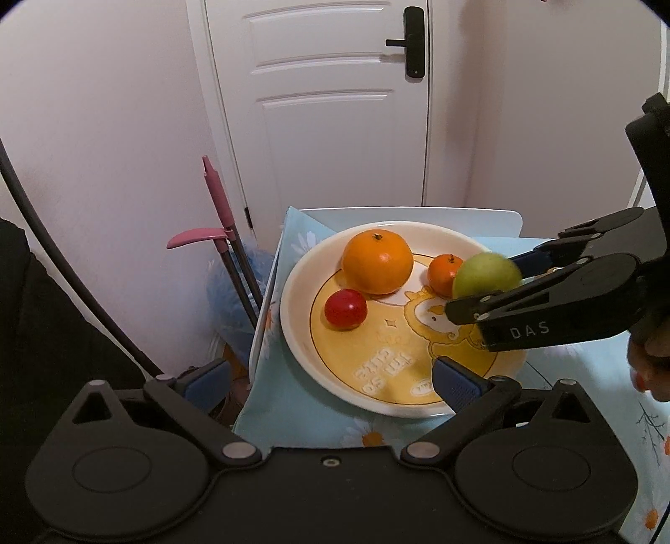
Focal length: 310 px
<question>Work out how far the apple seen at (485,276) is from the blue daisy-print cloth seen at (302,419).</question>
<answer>15.8 cm</answer>
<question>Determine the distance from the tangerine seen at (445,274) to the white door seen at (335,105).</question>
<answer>97.8 cm</answer>
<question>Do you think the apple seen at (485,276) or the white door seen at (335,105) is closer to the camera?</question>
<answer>The apple</answer>
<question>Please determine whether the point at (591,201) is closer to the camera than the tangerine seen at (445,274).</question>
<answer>No</answer>
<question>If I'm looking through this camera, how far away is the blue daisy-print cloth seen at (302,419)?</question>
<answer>20.4 cm</answer>
